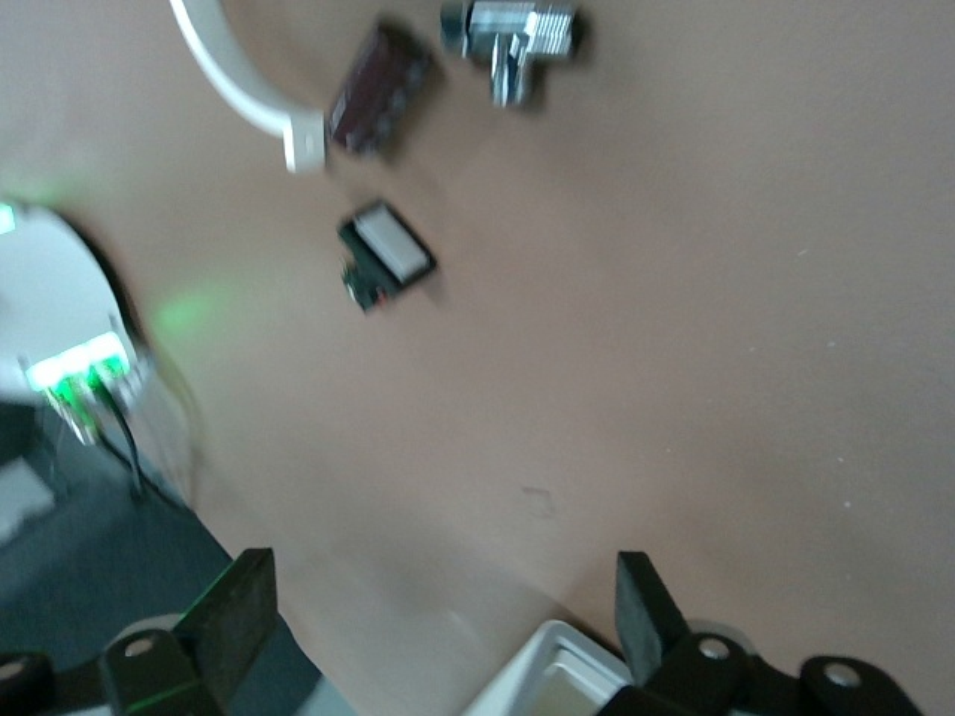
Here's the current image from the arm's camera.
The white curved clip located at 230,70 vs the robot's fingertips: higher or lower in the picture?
In the picture, the white curved clip located at 230,70 appears higher than the robot's fingertips.
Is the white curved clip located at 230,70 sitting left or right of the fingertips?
Left, as far as I can tell.
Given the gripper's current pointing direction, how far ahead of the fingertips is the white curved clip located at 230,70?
It's 6.9 in.
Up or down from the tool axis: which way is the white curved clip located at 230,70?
Move the gripper up.
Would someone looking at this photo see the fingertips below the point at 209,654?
No.
